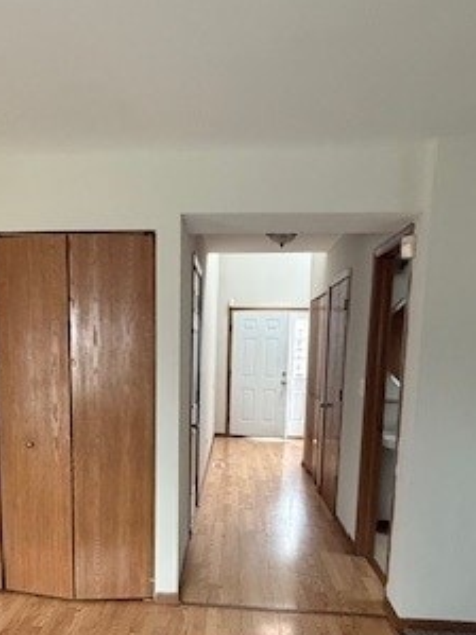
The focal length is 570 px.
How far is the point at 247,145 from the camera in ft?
10.1

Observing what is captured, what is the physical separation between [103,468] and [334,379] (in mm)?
2691

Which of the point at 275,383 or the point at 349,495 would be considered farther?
the point at 275,383

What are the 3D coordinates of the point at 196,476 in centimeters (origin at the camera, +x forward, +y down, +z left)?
(504, 149, 39)

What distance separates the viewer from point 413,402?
2983 millimetres

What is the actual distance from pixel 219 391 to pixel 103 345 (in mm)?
5682

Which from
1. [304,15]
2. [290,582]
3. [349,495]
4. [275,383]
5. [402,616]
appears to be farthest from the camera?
[275,383]

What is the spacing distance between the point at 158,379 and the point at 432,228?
155 cm

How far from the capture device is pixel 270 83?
93.6 inches

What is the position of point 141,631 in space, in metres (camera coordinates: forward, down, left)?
(2.64, 1.63, 0.50)

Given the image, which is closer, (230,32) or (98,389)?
(230,32)

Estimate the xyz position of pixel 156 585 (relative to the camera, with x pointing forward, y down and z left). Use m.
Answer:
(2.99, 1.54, 0.47)

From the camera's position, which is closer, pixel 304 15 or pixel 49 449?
pixel 304 15

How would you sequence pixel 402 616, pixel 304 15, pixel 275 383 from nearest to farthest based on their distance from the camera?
pixel 304 15 → pixel 402 616 → pixel 275 383

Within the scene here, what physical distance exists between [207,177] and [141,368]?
1040 mm

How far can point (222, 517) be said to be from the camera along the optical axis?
4.70 meters

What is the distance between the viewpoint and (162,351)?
3099 mm

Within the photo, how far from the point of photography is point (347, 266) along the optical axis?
5016 millimetres

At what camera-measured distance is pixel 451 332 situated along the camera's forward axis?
2.97 meters

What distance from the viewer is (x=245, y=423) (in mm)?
8691

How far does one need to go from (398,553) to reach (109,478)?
63.8 inches

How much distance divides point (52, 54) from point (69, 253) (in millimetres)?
1150

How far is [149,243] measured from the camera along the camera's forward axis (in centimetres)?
311
